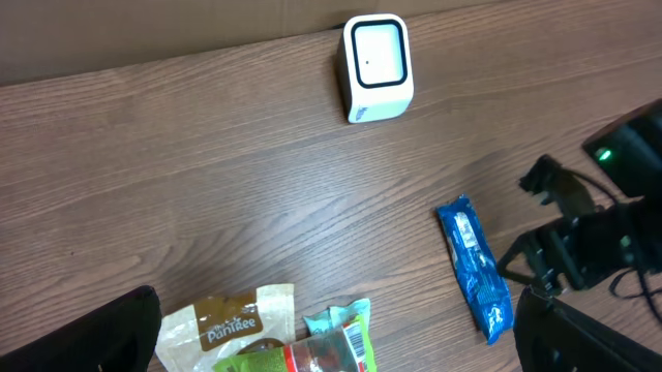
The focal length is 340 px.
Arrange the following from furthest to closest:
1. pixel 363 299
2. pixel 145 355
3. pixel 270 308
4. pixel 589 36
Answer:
pixel 589 36, pixel 363 299, pixel 270 308, pixel 145 355

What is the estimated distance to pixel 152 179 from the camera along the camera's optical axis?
0.43 m

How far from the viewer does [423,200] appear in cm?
49.3

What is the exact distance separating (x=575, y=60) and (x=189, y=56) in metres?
0.66

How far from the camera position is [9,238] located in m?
0.39

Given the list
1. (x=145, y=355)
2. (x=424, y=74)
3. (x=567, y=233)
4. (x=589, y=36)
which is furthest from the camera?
(x=589, y=36)

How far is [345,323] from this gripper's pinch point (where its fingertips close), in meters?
0.32

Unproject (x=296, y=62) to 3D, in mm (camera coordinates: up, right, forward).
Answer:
(187, -55, 505)

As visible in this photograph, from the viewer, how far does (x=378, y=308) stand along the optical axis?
44.8 cm

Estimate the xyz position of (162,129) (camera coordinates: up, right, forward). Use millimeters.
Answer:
(77, -229, 449)

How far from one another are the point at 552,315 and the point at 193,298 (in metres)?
0.41

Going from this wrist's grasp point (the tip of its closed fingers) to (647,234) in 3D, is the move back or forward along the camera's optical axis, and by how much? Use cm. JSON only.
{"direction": "forward", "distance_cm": 18.3}

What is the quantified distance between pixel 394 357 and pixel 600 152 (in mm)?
331

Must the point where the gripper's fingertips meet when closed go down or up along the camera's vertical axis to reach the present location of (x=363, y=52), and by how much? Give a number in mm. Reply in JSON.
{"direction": "up", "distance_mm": 209}

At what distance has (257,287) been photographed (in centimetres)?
42.6

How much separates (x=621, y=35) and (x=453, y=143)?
441 millimetres

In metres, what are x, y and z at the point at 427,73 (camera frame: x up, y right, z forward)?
(0.182, 0.153, 0.541)

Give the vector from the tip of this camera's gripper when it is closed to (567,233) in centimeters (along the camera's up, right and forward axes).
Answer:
(-1.2, 23.2, 23.4)

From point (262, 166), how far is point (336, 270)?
0.17m

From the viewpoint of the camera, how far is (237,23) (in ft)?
1.50

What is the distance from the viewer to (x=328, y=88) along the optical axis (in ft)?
1.66

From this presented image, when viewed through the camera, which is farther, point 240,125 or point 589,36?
point 589,36

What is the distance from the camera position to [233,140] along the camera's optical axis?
0.46 m

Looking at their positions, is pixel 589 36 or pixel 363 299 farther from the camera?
pixel 589 36

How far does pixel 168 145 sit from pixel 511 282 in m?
0.52

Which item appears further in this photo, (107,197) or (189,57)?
(189,57)

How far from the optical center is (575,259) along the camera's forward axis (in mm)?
322
